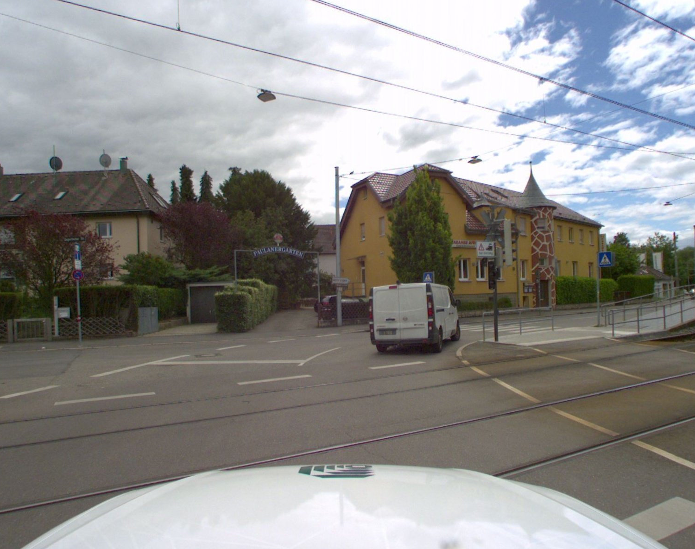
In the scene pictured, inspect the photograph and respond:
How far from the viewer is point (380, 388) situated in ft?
24.5

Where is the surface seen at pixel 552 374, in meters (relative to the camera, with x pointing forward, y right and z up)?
(8.54, 3.84, -1.86)

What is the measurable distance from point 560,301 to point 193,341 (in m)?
30.3

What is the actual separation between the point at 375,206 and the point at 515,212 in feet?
34.7

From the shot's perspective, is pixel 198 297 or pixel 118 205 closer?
pixel 198 297

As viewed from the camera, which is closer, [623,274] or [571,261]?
[571,261]

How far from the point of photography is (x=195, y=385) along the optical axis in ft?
27.2

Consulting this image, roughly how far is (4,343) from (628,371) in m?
20.8

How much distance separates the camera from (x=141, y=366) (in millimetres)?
11205

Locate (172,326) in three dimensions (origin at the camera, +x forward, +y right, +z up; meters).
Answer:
(23.85, -9.55, -2.78)

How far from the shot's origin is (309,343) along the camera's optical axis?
1638 cm

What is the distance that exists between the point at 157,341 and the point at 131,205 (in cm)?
1626

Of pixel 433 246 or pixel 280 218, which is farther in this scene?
pixel 280 218

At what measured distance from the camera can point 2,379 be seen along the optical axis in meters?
9.52

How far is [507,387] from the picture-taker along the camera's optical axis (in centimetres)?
737

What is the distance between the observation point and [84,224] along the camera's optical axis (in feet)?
80.7

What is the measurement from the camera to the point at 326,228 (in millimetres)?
67209

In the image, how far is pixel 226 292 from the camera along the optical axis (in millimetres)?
21659

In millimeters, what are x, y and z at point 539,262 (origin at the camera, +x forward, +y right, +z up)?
(35955, 14912, 899)

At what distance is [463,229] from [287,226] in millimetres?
16256

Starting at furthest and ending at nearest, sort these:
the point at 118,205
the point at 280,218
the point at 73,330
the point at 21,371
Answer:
the point at 280,218 → the point at 118,205 → the point at 73,330 → the point at 21,371

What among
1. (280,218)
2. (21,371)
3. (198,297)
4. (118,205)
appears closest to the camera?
(21,371)

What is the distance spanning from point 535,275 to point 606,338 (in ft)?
73.6
